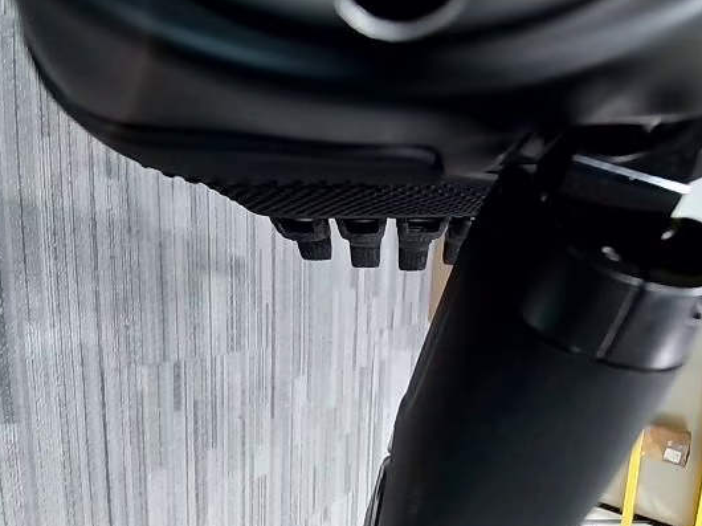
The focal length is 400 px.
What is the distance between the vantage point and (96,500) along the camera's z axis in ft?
2.096

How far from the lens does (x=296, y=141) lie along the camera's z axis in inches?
2.43

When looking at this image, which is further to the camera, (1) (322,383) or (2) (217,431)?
(1) (322,383)

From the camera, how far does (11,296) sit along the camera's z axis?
0.550 metres

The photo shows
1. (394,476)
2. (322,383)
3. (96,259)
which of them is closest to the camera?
(394,476)

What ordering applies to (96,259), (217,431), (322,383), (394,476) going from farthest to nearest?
(322,383) → (217,431) → (96,259) → (394,476)

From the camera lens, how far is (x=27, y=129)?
55.4cm

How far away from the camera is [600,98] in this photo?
1.95 inches

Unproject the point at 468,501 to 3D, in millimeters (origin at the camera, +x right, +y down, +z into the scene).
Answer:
(24, 49, 77)

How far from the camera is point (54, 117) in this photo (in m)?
0.575

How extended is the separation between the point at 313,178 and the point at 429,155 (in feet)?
0.070

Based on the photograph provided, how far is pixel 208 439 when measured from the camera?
789 millimetres

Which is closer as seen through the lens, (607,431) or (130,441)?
(607,431)

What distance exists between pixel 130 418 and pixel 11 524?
18.4 cm

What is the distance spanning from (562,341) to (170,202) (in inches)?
28.55

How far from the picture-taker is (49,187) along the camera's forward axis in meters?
0.575

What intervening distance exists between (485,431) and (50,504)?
0.753m

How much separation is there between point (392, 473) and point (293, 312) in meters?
0.857

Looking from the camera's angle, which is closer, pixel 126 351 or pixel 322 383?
pixel 126 351

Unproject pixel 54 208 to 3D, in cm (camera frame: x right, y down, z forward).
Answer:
(-38.6, -6.8, 58.2)

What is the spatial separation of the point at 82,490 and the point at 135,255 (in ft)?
1.190

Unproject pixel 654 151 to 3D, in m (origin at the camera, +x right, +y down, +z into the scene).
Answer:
(0.047, -0.017, 0.059)

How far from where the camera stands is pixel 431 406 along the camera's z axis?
0.081m
